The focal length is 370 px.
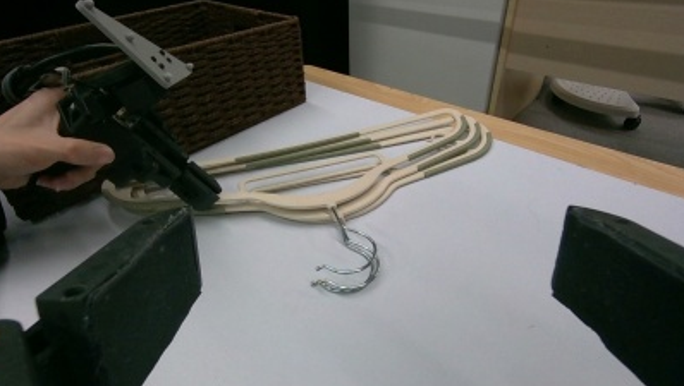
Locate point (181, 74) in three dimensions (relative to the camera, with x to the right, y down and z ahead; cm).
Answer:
(-12.9, -9.5, 29.8)

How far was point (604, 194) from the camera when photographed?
1.167ft

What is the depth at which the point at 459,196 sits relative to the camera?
0.368 metres

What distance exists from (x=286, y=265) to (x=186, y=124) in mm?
237

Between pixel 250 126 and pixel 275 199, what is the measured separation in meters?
0.189

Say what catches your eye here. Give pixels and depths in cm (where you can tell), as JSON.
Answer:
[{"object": "hooks", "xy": [372, 263], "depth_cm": 30.4}, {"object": "hanger", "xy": [356, 174]}]

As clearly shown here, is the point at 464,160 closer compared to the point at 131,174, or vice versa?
the point at 131,174

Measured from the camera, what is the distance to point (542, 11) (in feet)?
4.177

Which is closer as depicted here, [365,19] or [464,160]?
[464,160]

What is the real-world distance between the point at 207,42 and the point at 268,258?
10.51 inches

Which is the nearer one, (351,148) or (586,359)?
(586,359)

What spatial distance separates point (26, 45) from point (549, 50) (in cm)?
145.2

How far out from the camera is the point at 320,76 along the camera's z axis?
69.4cm

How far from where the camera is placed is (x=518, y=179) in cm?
38.4

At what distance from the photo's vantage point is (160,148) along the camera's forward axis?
13.04 inches

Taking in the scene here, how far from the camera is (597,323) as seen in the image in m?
0.083

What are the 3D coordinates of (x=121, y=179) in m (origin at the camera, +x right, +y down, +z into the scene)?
(-0.188, -0.012, 0.316)

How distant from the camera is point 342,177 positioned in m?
0.403
